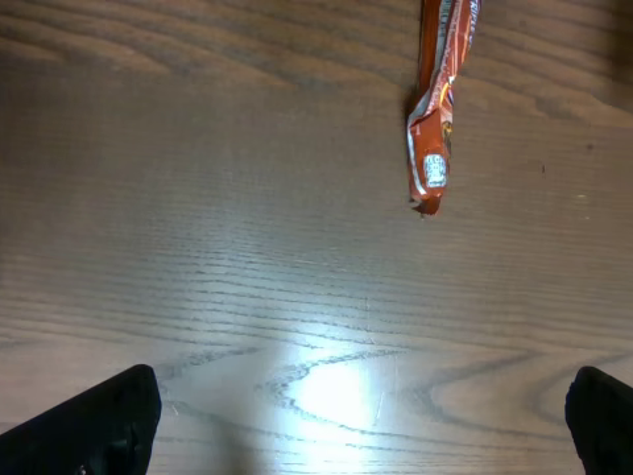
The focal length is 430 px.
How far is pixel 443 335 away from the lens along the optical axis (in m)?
0.318

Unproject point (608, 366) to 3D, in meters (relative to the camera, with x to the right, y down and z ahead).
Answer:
(0.243, 0.107, 0.330)

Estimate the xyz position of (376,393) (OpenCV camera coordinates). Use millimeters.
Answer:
(47, 121, 327)

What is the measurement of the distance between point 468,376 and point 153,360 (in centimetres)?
23.6

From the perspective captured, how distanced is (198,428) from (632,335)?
13.86 inches

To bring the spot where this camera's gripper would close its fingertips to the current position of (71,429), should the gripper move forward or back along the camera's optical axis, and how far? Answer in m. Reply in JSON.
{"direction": "back", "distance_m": 0.022}

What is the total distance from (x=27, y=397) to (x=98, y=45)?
242 millimetres

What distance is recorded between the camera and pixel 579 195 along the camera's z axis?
0.973 ft

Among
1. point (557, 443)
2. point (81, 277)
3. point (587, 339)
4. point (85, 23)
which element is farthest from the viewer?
point (557, 443)

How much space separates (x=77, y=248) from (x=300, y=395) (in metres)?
0.184

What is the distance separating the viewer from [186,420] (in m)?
0.326

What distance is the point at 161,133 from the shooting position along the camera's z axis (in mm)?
280

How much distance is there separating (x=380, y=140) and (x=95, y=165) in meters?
0.182

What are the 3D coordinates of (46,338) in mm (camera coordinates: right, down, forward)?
(-181, 68, 309)

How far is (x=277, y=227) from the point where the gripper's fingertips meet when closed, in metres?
0.208

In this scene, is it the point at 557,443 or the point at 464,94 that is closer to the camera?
the point at 464,94

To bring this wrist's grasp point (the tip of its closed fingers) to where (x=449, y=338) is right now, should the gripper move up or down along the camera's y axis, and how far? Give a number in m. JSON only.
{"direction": "down", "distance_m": 0.043}

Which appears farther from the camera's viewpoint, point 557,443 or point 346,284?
point 557,443

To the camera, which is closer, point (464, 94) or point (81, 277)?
point (464, 94)

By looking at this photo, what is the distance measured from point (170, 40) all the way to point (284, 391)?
9.81 inches

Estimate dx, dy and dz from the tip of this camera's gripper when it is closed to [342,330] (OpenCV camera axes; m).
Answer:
(0.010, 0.034, 0.220)

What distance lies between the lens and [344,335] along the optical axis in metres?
0.316

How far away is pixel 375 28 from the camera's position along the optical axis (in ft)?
0.881

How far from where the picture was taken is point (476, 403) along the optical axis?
333 millimetres

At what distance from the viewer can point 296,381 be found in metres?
0.323

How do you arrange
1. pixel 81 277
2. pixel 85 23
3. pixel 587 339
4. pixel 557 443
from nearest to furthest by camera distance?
pixel 85 23
pixel 81 277
pixel 587 339
pixel 557 443

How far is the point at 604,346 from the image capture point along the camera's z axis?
325mm
